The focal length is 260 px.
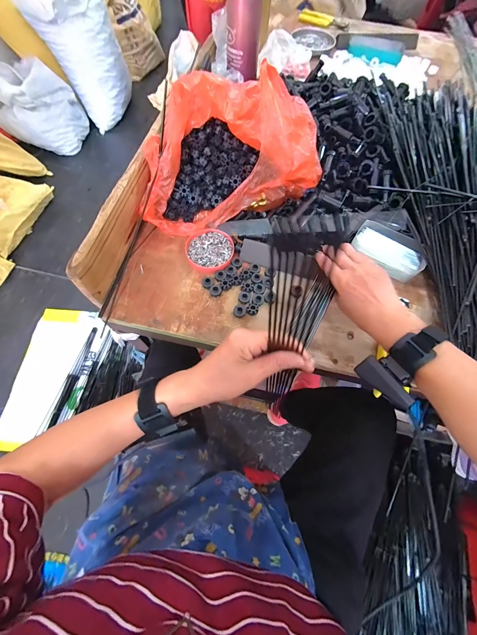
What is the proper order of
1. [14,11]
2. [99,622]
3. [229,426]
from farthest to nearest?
[14,11] > [229,426] > [99,622]

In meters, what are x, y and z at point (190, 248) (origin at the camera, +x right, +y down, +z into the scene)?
(-0.082, -0.119, 0.441)

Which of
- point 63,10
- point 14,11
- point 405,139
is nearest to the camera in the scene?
point 405,139

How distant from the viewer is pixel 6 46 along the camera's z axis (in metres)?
1.570

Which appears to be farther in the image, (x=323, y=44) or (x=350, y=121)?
(x=323, y=44)

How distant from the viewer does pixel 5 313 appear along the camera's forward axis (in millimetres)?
1237

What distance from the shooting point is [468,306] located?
0.377m

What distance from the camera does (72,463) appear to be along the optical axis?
10.41 inches

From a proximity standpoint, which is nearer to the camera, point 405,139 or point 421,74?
point 405,139

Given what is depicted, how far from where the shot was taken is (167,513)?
0.386 metres

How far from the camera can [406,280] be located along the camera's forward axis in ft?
1.424

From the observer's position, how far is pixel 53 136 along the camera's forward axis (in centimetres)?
166.6

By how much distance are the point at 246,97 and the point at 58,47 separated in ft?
6.066

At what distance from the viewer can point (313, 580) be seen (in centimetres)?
35.1

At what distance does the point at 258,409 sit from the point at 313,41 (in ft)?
4.139

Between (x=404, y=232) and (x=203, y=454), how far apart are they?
52.8 centimetres

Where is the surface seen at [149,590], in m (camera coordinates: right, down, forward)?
(-0.075, 0.232, 0.219)

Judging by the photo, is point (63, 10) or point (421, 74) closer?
point (421, 74)

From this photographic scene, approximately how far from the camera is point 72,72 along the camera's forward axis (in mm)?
1559

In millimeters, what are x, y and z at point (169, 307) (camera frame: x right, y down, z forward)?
(-110, -15, 407)

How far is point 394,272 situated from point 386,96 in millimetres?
403

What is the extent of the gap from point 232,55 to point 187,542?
2.821ft

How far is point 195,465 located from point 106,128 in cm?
224.9
